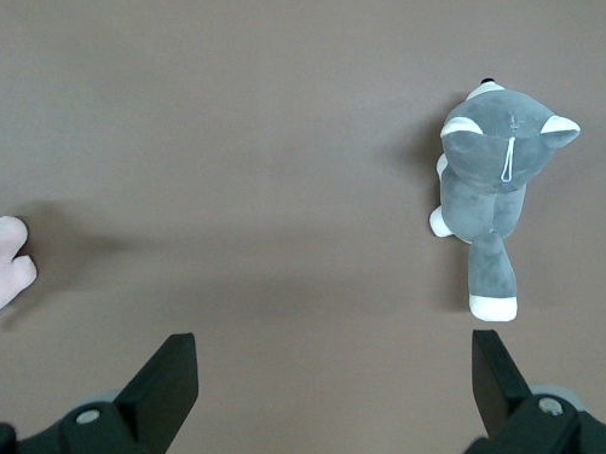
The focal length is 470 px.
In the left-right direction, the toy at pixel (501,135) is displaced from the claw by 14.9 centimeters right.
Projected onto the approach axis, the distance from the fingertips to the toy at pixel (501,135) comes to 31.1 centimeters.
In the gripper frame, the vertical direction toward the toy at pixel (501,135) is up.
